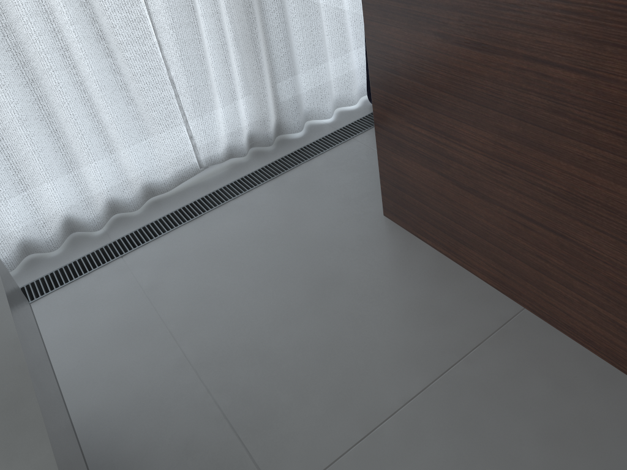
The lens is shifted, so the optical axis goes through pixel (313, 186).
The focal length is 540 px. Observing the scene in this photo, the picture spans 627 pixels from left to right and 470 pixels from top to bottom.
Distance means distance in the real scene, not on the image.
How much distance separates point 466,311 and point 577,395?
335mm

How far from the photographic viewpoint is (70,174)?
1.90 metres

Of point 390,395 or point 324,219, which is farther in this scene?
point 324,219

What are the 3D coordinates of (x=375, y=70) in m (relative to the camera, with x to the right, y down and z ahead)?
(0.18, -0.33, 1.54)

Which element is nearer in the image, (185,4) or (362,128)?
(185,4)

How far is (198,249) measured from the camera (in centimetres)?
189

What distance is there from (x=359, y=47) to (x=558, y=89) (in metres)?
1.50

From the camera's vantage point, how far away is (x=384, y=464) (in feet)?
3.89

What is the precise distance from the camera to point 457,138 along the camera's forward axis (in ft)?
4.55

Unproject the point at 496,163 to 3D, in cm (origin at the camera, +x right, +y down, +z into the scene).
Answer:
(44, -6, 131)

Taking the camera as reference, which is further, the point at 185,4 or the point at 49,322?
the point at 185,4

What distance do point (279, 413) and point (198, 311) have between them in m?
0.45

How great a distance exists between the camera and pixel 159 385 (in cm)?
145

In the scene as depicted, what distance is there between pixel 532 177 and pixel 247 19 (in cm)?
128

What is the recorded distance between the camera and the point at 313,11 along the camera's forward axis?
221 cm

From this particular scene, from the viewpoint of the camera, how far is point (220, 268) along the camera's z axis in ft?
5.86

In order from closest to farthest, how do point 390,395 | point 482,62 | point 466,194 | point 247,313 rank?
point 482,62 < point 390,395 < point 466,194 < point 247,313

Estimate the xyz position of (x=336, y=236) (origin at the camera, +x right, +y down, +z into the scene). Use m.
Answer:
(0.08, 0.17, 1.83)

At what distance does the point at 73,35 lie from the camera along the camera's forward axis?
178 cm

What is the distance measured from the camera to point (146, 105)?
6.55 feet

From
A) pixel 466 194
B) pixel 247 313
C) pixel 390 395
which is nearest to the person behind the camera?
pixel 390 395

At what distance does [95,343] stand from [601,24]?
1521mm

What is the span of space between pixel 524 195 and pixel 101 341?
1256mm
